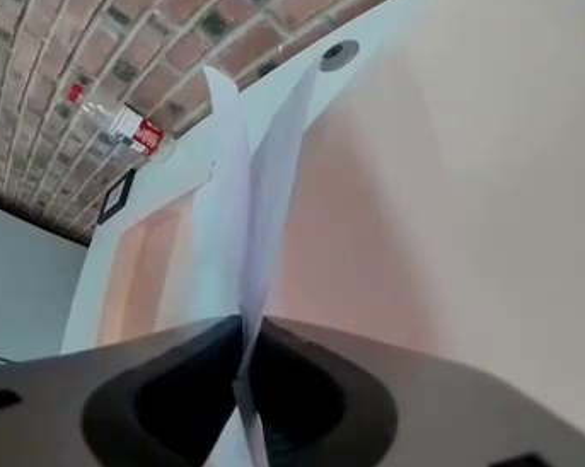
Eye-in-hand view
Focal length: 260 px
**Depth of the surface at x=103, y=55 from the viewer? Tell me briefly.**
From the lens, the surface at x=103, y=55 is about 11.4 in away.

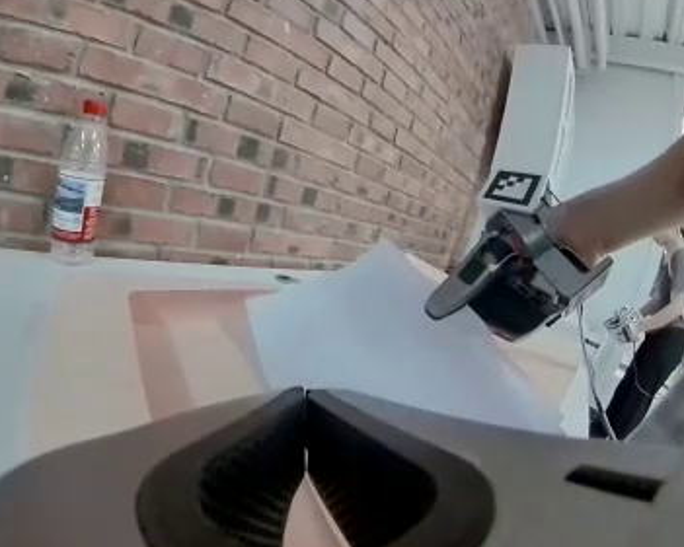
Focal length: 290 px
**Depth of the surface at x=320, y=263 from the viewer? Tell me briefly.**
From the lens, the surface at x=320, y=263 is about 29.8 in away.

